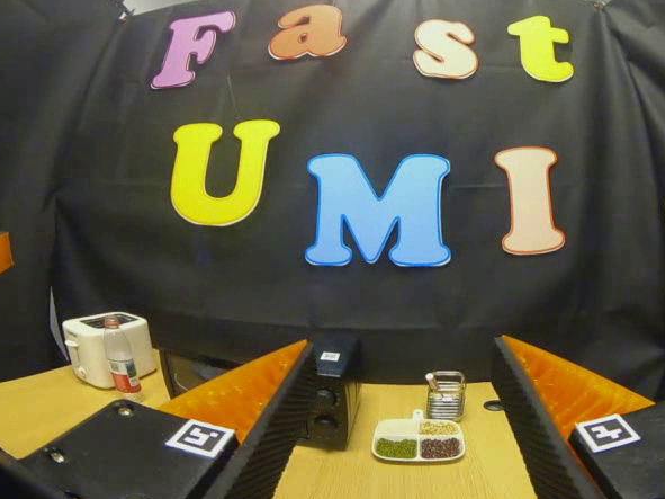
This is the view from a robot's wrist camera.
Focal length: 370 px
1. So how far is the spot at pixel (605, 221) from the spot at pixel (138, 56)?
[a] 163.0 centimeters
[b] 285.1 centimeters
a
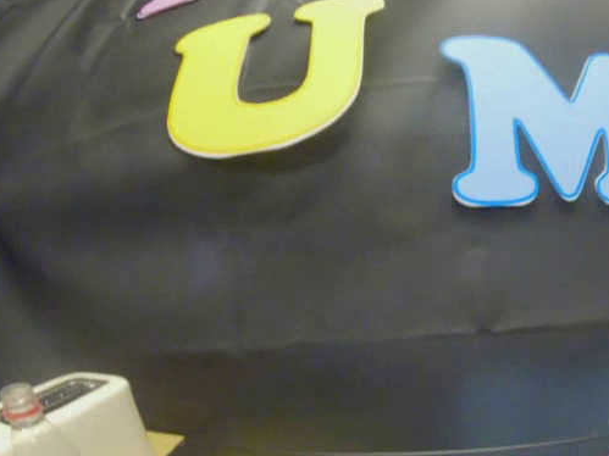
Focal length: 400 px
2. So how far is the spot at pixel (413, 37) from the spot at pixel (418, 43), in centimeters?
1.7 centimeters
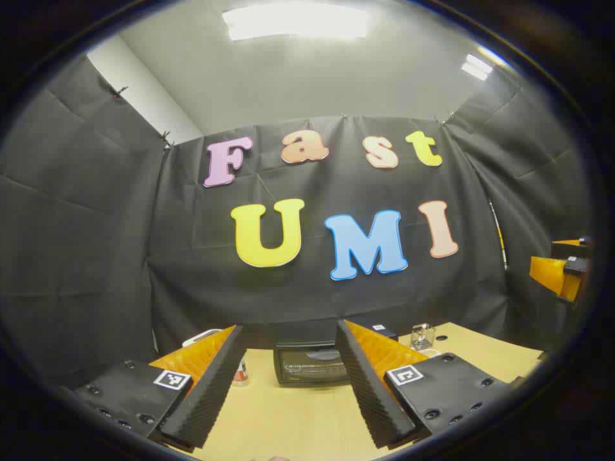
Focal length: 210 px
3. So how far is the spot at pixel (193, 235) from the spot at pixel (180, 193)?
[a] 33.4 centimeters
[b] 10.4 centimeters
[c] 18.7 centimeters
a
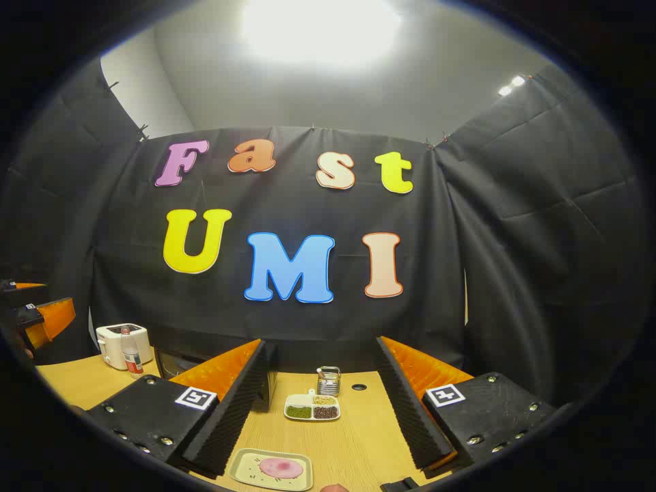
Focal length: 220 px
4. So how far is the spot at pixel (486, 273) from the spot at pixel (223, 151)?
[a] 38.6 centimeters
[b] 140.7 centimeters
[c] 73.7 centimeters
b
